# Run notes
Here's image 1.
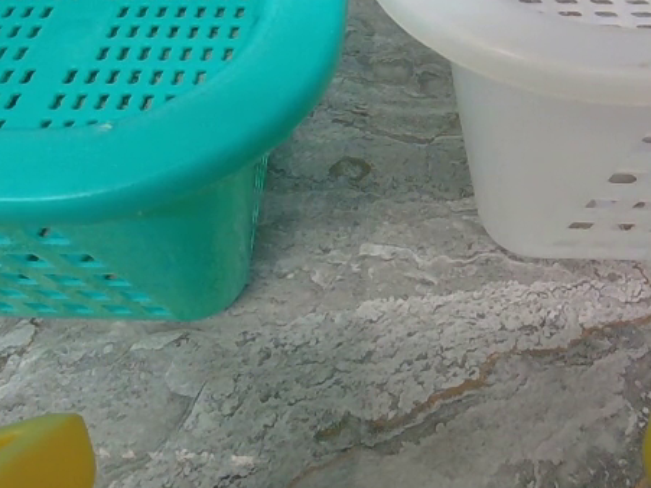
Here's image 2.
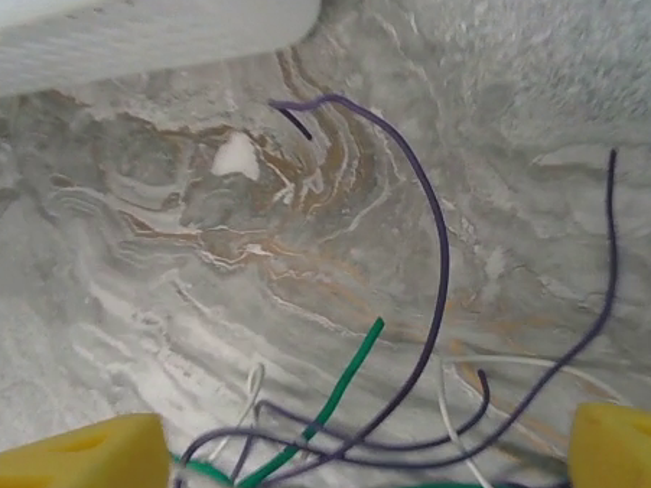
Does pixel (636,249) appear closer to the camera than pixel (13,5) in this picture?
no
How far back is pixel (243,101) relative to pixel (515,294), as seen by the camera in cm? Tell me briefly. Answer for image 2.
Just about 5.4 centimeters.
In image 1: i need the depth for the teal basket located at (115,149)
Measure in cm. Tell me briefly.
Somewhere near 6.7 centimeters.
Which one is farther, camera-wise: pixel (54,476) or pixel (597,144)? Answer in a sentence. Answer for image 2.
That's pixel (597,144).
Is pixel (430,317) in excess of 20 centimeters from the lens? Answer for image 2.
no
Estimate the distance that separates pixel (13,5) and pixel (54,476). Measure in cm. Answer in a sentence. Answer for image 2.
My estimate is 9.2 centimeters.
